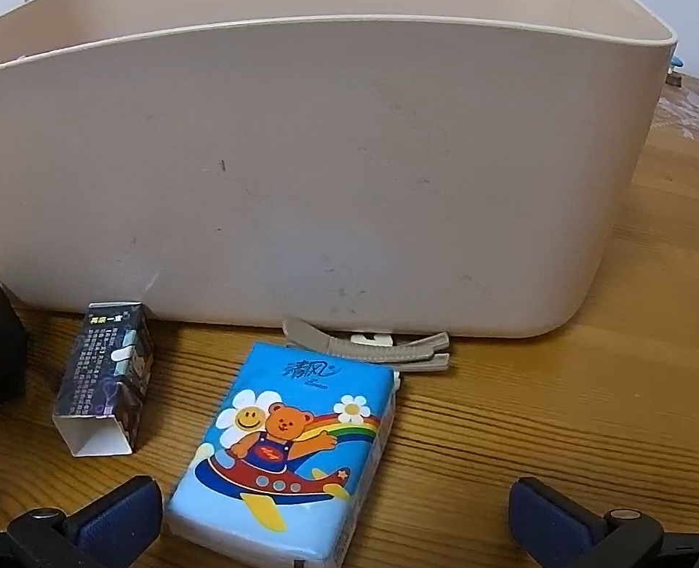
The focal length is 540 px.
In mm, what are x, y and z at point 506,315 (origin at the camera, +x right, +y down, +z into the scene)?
(54, 10, 180)

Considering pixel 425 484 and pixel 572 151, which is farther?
pixel 425 484

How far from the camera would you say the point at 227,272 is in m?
0.175

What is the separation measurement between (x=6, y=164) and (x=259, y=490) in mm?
129

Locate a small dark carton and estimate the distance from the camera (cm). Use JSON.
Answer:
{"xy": [105, 384], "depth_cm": 16.1}

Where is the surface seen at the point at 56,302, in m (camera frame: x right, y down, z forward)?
(-0.121, 0.004, 0.203)

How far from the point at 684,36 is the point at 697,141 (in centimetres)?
21.3

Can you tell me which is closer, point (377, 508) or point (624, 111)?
point (624, 111)

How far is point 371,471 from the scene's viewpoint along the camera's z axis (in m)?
0.153

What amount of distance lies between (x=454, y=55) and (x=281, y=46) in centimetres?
3.9

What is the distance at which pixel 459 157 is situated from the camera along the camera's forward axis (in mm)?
136

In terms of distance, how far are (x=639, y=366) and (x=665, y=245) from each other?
0.094 metres

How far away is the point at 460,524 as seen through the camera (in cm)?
14.8

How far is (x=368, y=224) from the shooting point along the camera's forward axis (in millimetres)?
156

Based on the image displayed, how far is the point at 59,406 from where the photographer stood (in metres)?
0.156

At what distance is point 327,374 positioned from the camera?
164 millimetres

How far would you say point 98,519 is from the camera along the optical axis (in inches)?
3.61

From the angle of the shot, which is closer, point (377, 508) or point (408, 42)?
point (408, 42)

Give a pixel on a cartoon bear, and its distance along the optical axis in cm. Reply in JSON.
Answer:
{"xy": [285, 457], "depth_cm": 14.3}

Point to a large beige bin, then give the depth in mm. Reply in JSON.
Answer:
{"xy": [273, 166], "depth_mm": 142}
